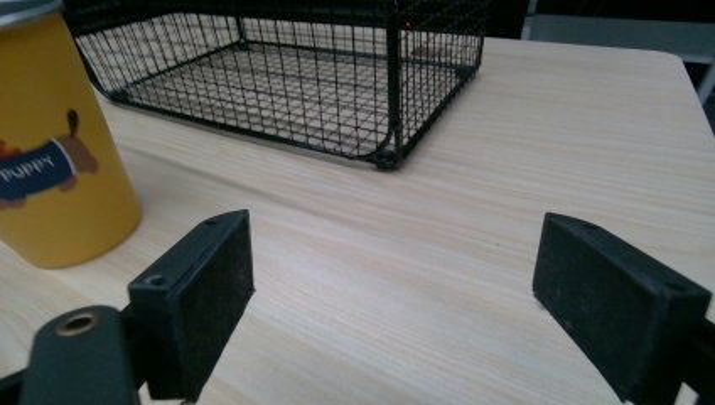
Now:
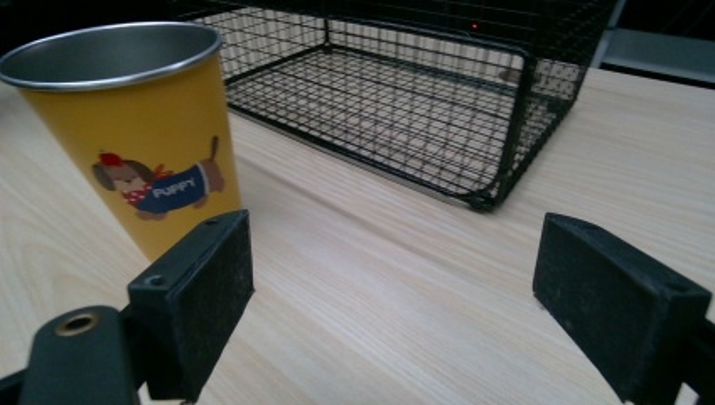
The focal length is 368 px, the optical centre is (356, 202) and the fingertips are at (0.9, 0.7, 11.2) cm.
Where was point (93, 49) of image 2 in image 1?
out of view
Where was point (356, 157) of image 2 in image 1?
[262, 137]
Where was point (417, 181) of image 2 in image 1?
[321, 150]
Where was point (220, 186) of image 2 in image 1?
[91, 166]
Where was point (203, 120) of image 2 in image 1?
[53, 92]
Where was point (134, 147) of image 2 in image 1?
out of view
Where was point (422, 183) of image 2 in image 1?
[326, 151]
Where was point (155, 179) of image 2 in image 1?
[1, 159]
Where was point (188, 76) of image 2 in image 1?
[21, 38]
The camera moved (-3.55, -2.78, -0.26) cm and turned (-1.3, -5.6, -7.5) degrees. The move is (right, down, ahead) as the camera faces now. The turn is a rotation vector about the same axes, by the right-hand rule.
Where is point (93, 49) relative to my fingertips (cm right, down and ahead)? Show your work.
In image 1: out of view, so can't triangulate
Depth by eye ≈ 18.2 cm
Right of the camera ≈ -13.2 cm
Down from the camera ≈ -7.6 cm
Offset = (right, down, depth) - fingertips = (-13.2, -7.6, 18.2) - (0.9, 0.7, 11.2) = (-14.1, -8.3, 7.0) cm
Between the fingers? no
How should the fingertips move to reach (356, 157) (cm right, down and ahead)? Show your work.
In image 1: (262, 137)
Lens distortion: small
Without the rotation = (262, 137) rotated by (1.3, 5.6, 7.5) degrees = (309, 120)
Shift in x = 309 - 356 = -47 px
Pixels from centre = 309 - 356 = -47 px
Depth = (focal length · move right - pixels from centre · move ahead) / shift = (368 · (-3.55) - (-47) · (-0.26)) / (-47) = (-1306.4 - 12.22) / (-47) = -1318.62 / (-47) = 28.1 cm
Right of the camera = (x - centre x) · depth / focal length = (356 - 356) · 28.1 / 368 = 0.0 cm
Down from the camera = (y - centre y) · depth / focal length = (157 - 202) · 28.1 / 368 = -3.4 cm
Offset = (right, down, depth) - fingertips = (0.0, -3.4, 28.1) - (0.9, 0.7, 11.2) = (-0.9, -4.1, 16.9) cm
Between the fingers? no
